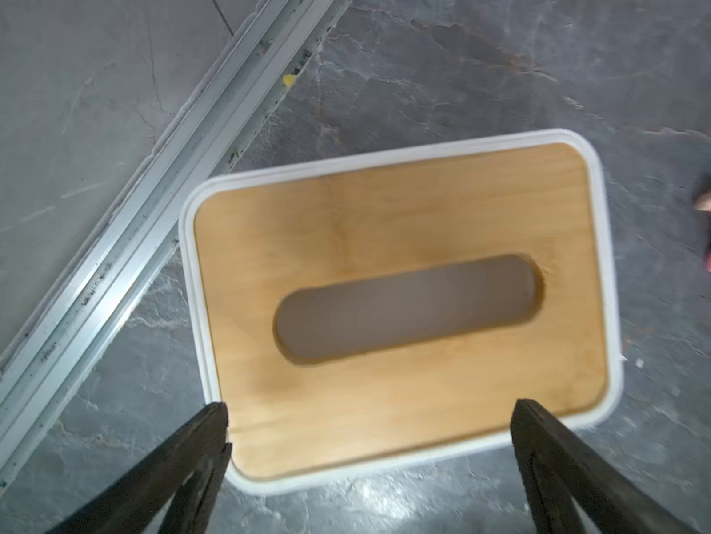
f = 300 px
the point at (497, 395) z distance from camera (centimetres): 13
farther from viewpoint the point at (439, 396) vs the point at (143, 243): point at (143, 243)
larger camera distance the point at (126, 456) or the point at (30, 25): point at (126, 456)
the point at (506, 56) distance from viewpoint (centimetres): 18
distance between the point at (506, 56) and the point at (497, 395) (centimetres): 18
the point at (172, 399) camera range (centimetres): 19
